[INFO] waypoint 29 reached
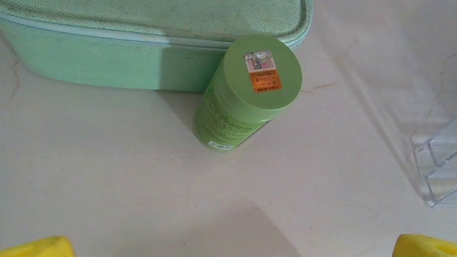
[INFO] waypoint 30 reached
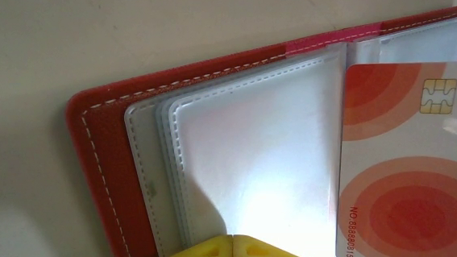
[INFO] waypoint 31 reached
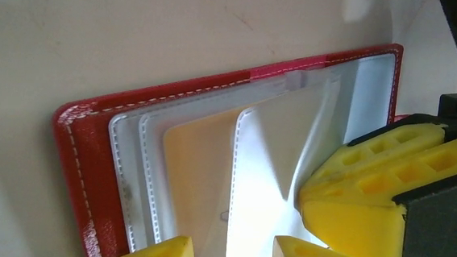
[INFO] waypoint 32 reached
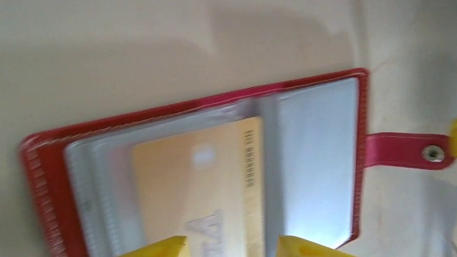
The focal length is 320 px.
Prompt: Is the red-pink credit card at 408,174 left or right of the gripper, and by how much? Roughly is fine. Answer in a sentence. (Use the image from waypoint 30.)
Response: Relative to the jaws, the side-to-side position of the red-pink credit card at 408,174 is 6 cm right.

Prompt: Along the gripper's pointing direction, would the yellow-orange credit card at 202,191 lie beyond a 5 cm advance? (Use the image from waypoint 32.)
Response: no

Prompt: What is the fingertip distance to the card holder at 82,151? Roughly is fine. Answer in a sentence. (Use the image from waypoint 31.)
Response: From the end effector fingertips to the card holder at 82,151 it is 5 cm.

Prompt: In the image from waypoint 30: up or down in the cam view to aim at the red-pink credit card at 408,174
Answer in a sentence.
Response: To be aimed dead at the red-pink credit card at 408,174, I should move in my camera view up.

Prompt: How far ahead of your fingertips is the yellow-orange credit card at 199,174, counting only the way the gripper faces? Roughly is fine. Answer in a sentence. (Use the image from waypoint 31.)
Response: Counting only the direction the gripper points, the yellow-orange credit card at 199,174 is ahead of the jaw tips by 2 cm.

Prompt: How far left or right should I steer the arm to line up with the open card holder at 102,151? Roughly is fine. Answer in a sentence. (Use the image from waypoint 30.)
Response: The side offset from the fingertips to the open card holder at 102,151 works out to 3 cm left.

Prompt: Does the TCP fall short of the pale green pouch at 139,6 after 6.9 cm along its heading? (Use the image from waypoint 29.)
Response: yes

